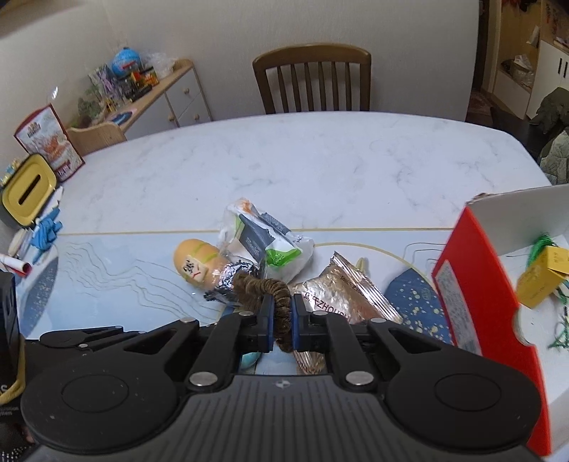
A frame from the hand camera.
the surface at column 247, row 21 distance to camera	81 cm.
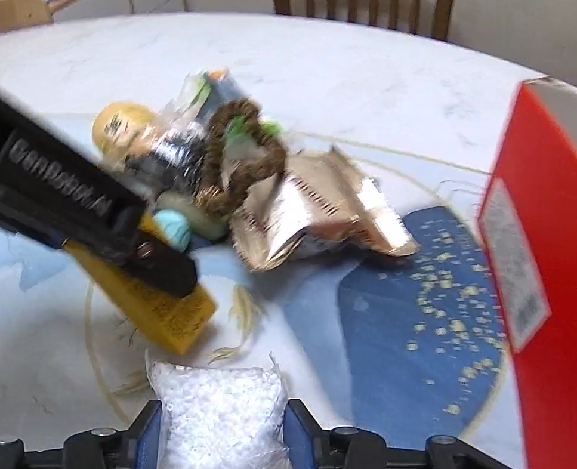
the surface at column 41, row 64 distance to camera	52 cm.
